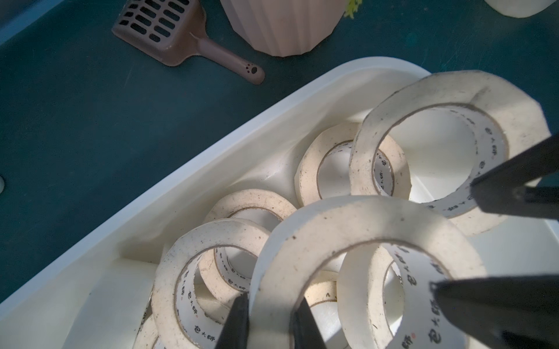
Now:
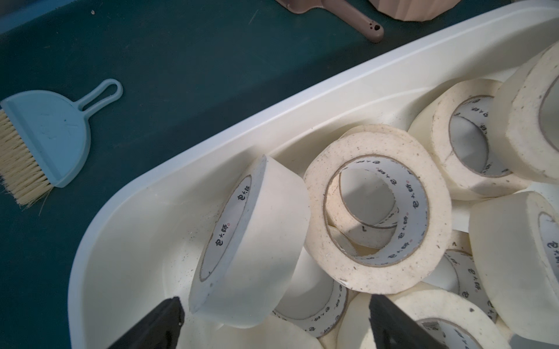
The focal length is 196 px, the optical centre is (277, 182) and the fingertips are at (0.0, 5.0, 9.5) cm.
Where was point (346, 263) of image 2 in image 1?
out of view
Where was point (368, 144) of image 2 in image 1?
[211, 236]
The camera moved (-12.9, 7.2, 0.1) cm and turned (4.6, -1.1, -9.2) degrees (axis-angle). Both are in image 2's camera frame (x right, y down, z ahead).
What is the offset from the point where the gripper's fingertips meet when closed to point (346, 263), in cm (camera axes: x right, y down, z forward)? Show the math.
Match in image 1: out of view, so can't triangulate
Depth: about 14.2 cm
Right of the camera: about 5.0 cm
Down from the camera: about 5.5 cm
Offset = (right, down, depth) - fingertips = (5.0, 5.5, 14.2) - (0.0, 5.0, 9.5) = (5.0, 0.5, 4.7) cm
Between the fingers? no
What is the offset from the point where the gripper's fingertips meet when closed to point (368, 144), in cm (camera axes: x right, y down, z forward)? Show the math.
Match in image 1: (211, 236)
Lens distortion: small
With the camera's turn undone = (211, 236) rotated by (-4.6, 1.1, 9.2) degrees = (204, 242)
Shift in x = 204 - 368 = -164 px
Pixels from centre = 204 - 277 = -73 px
Depth = (focal length * move right - pixels from centre * move ahead) / shift = (196 * (-12.9) - (-73) * 0.1) / (-164) = (-2528.4 - (-7.3)) / (-164) = -2521.1 / (-164) = 15.4 cm
Right of the camera: about 7.2 cm
Down from the camera: about -2.8 cm
Offset = (right, down, depth) - fingertips = (7.2, -2.8, 15.4) - (0.0, 5.0, 9.5) = (7.2, -7.8, 5.9) cm
Between the fingers? no
